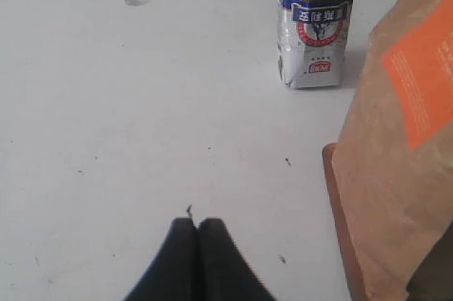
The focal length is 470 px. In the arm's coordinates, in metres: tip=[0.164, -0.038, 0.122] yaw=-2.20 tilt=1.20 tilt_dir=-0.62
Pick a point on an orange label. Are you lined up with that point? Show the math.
Orange label: at (444, 72)
Spot straight below the gripper: below the picture
Gap right in the picture ~ 0.098 m
Gap up in the picture ~ 0.086 m
Picture right, in the arm's axes = (cos(yaw), sin(yaw)) = (cos(-2.20), sin(-2.20)) = (-0.589, -0.808)
Picture up, in the arm's axes = (-sin(yaw), cos(yaw)) = (0.808, -0.589)
Move = gap right * picture right + gap up * picture up = 0.098 * (-0.589, -0.808) + 0.086 * (0.808, -0.589) = (0.012, -0.130) m
Goal = tip + move = (0.164, -0.038) + (0.012, -0.130) = (0.176, -0.168) m
Length of the move = sqrt(0.012**2 + (-0.130)**2) = 0.131 m
Lined up (within 0.02 m)? 0.131 >= 0.02, so no
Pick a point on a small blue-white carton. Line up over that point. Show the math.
Small blue-white carton: at (316, 15)
Spot straight below the gripper: below the picture
Gap right in the picture ~ 0.085 m
Gap up in the picture ~ 0.231 m
Picture right, in the arm's axes = (cos(yaw), sin(yaw)) = (cos(-2.20), sin(-2.20)) = (-0.589, -0.808)
Picture up, in the arm's axes = (-sin(yaw), cos(yaw)) = (0.808, -0.589)
Move = gap right * picture right + gap up * picture up = 0.085 * (-0.589, -0.808) + 0.231 * (0.808, -0.589) = (0.137, -0.205) m
Goal = tip + move = (0.164, -0.038) + (0.137, -0.205) = (0.301, -0.243) m
Length of the move = sqrt(0.137**2 + (-0.205)**2) = 0.247 m
Lined up before the move (within 0.02 m)? 0.247 >= 0.02, so no
